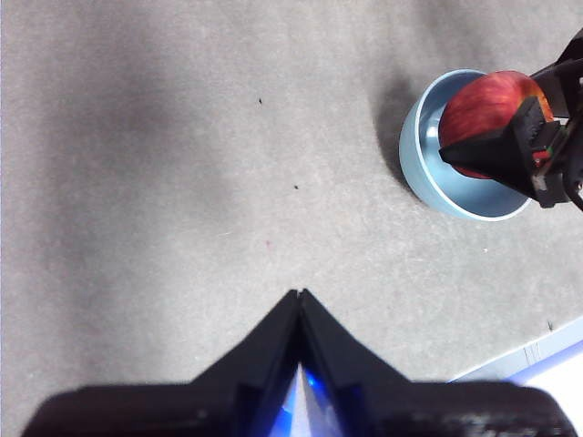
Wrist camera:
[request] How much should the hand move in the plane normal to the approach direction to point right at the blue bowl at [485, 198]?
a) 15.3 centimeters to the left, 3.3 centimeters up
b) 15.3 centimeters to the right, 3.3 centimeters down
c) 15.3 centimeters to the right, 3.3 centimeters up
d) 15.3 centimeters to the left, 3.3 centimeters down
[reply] b)
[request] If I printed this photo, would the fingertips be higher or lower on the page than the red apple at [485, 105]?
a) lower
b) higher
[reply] a)
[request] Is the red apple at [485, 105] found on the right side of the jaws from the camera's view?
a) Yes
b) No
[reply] a)
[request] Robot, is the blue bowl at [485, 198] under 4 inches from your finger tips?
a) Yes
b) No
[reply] b)
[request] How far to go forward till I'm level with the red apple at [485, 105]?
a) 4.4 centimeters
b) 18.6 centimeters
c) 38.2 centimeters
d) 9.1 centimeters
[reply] b)
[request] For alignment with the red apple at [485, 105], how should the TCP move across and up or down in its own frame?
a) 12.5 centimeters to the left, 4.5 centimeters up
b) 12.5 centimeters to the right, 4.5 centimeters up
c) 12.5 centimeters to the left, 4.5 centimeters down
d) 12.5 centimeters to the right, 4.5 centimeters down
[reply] b)
